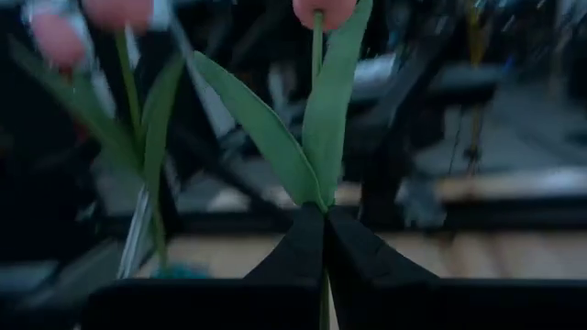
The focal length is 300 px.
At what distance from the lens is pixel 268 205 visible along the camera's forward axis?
453mm

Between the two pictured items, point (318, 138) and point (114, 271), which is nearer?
point (318, 138)

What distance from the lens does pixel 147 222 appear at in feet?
1.536

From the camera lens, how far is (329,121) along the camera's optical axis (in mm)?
122

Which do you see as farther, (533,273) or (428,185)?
(428,185)

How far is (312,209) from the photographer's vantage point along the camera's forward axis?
99 mm

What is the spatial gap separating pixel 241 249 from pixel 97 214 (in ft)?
1.233

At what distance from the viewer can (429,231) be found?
15.65 inches

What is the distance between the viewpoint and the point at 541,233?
359 millimetres

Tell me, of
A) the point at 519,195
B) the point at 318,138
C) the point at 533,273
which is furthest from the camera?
the point at 519,195

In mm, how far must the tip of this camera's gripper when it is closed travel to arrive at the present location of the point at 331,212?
13

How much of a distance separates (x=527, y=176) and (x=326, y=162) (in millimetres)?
526

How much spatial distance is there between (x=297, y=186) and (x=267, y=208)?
1.143 feet

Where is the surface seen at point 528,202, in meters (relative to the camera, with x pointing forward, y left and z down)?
(0.399, -0.314, 0.049)

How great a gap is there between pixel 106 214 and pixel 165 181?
0.237 meters

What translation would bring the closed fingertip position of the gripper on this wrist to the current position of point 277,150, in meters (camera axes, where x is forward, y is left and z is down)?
(0.010, 0.018, -0.025)

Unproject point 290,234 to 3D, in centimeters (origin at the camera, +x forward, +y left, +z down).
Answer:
(7.9, 0.2, 1.8)

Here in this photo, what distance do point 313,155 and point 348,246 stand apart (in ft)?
0.166

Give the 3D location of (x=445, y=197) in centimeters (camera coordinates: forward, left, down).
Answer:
(43.8, -22.0, 4.6)

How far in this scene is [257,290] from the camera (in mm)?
35

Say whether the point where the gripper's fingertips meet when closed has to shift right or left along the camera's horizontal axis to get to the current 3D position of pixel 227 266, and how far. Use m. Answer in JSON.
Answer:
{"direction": "left", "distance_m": 0.107}

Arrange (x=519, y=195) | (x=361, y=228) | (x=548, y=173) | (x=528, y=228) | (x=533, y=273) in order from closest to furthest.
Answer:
(x=361, y=228) → (x=533, y=273) → (x=528, y=228) → (x=519, y=195) → (x=548, y=173)

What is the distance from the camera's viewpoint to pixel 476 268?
0.326 m

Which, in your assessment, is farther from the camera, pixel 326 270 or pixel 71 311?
pixel 71 311

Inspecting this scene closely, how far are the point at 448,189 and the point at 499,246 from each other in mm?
146

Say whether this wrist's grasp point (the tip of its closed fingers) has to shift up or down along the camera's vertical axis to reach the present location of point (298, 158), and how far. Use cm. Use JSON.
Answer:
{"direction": "up", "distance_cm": 2.2}

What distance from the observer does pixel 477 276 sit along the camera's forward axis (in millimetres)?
315
